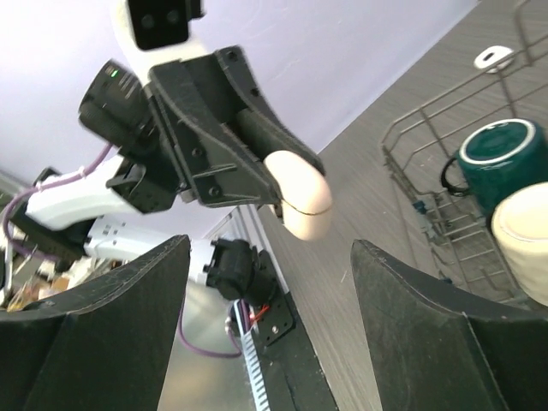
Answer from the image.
Operator: Give me the depth of the spot at x=71, y=363. I need it in cm.
Robot: 6.6cm
Operator: Kindly provide the distance between the spot at x=430, y=263 and the spot at x=498, y=309. I need it in cm.
Robot: 42.8cm
Operator: Which of the spot at x=459, y=345 and the spot at x=430, y=263 is at the greater distance from the camera?
Robot: The spot at x=430, y=263
Operator: Which one is less deep in the scene, the spot at x=145, y=332 or the spot at x=45, y=57?
Robot: The spot at x=145, y=332
